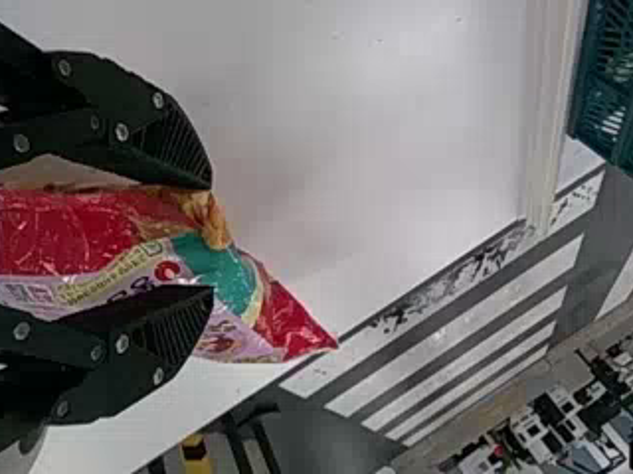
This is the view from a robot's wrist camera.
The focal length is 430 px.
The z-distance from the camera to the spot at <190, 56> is 0.8 feet.
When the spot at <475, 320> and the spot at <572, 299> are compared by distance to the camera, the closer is the spot at <475, 320>.
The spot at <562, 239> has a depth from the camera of 9.4 feet.
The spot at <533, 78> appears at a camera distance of 1.2 feet.
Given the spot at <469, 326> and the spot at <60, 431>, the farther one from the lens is the spot at <469, 326>.
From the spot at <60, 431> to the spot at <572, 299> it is 15.3 feet.
